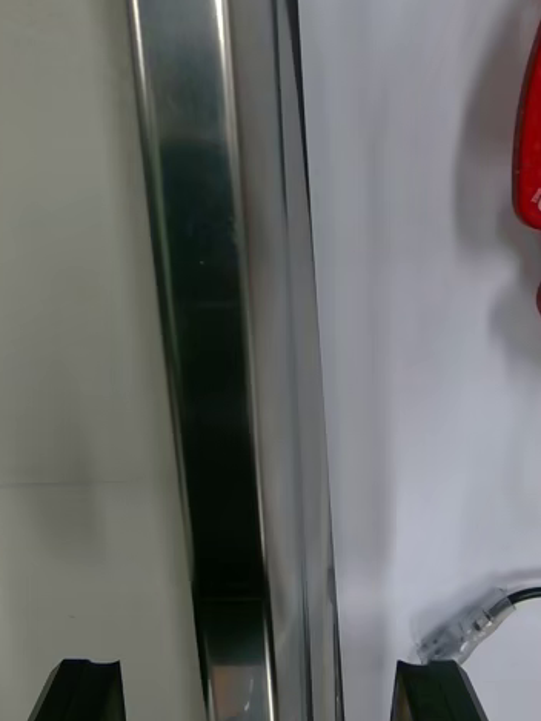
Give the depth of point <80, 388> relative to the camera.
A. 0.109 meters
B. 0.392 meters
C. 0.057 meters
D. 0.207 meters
A
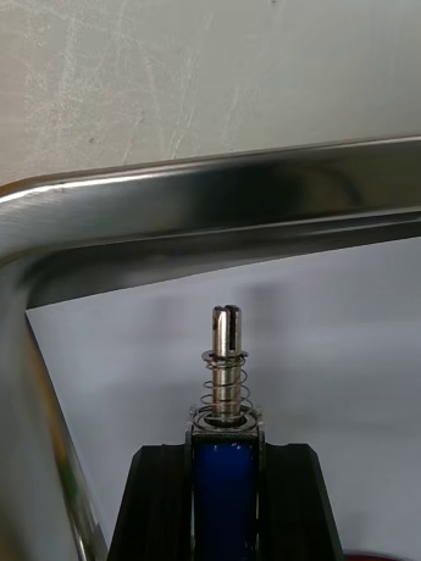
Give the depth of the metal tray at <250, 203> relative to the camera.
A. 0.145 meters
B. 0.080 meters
B
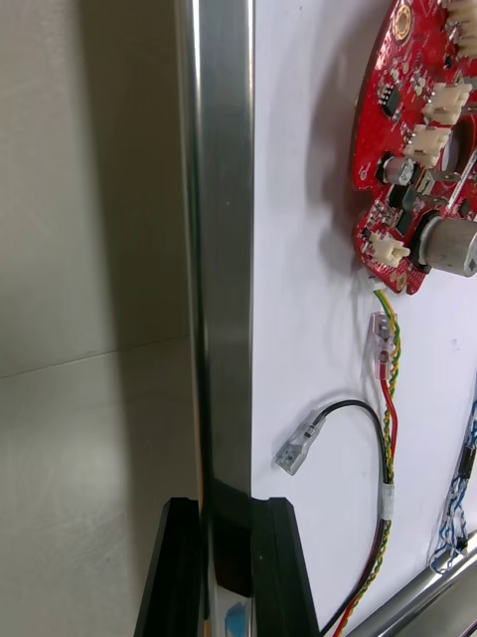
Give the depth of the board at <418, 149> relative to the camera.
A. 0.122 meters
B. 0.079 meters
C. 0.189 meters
A
